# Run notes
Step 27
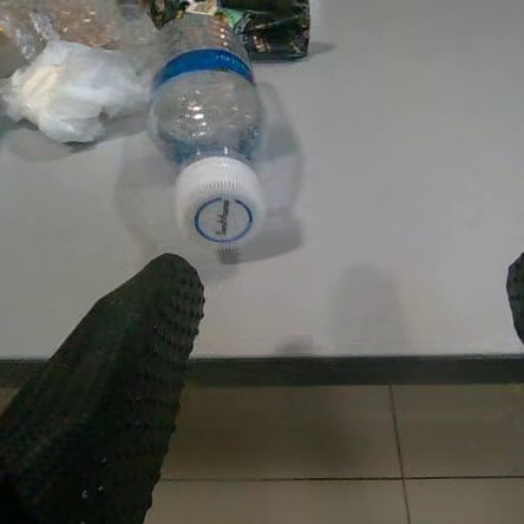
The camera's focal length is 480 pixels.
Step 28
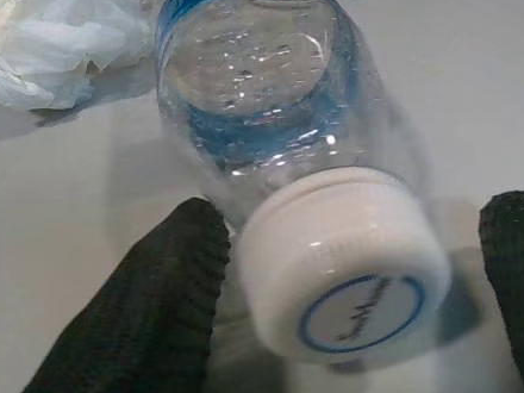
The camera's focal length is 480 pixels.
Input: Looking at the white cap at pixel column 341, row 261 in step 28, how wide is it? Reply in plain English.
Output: The white cap at pixel column 341, row 261 in step 28: about 31 millimeters.
